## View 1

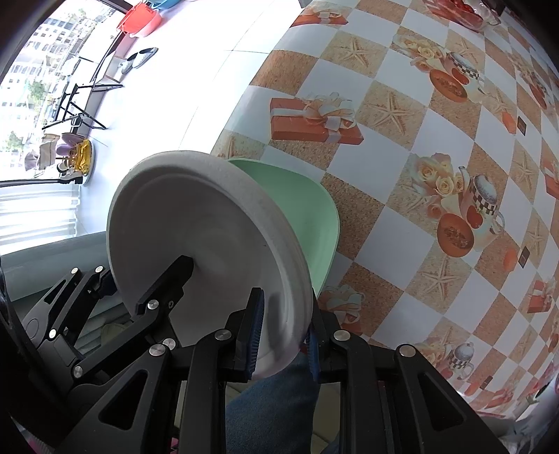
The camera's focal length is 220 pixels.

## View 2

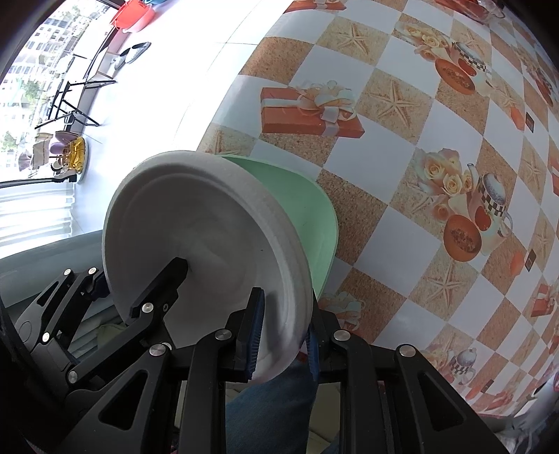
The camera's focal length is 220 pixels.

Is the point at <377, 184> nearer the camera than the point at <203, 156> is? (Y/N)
N
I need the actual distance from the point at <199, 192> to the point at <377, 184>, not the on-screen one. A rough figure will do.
Around 14 cm.
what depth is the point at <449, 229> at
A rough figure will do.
Roughly 15 cm from the viewpoint.
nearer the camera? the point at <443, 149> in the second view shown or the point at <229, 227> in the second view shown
It's the point at <229, 227> in the second view shown.
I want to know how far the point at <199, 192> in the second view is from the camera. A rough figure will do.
It's roughly 11 cm from the lens.
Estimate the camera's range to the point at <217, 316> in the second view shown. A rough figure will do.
14 cm from the camera.
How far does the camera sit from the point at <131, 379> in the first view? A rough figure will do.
Looks like 5 cm.
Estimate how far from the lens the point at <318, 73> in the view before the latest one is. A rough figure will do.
It's about 18 cm away.
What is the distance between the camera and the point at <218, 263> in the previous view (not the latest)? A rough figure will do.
Approximately 14 cm.
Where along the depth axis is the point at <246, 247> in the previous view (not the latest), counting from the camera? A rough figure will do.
Depth: 13 cm.
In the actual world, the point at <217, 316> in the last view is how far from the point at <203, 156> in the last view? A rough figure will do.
Somewhere around 11 cm.
